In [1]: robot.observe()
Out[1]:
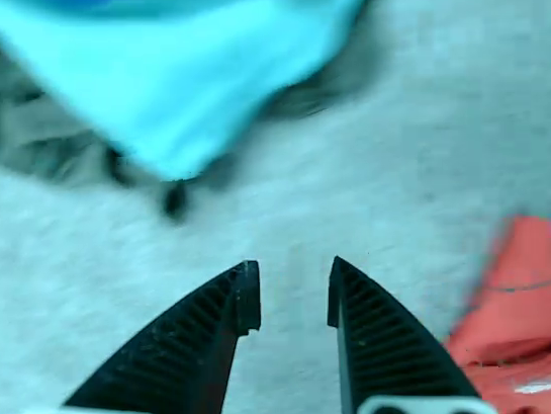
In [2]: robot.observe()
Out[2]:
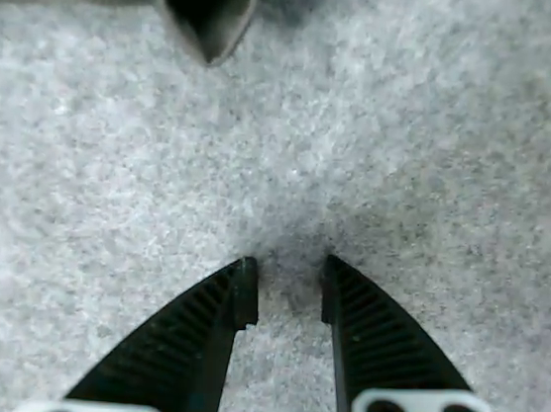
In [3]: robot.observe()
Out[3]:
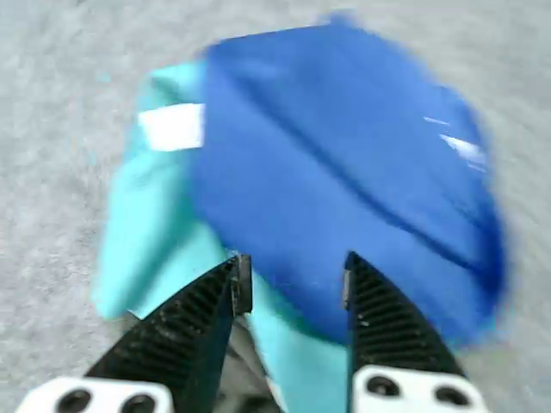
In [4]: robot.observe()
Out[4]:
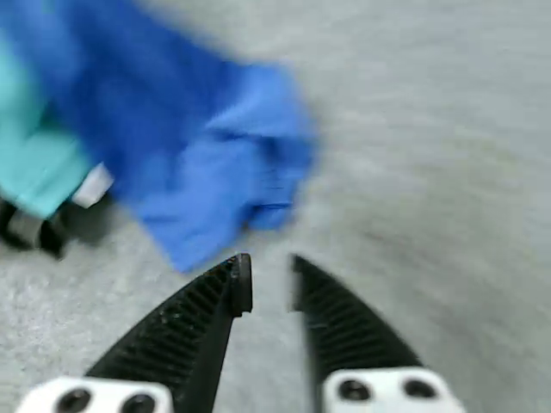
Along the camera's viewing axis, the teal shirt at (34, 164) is 0.215 m out.
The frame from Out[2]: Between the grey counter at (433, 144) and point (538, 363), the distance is 0.078 m.
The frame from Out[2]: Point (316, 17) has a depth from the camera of 0.099 m.
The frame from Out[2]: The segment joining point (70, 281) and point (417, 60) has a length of 0.106 m.
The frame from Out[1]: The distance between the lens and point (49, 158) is 0.202 m.
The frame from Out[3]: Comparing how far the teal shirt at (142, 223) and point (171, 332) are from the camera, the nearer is point (171, 332).
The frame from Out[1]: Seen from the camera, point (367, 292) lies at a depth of 0.113 m.
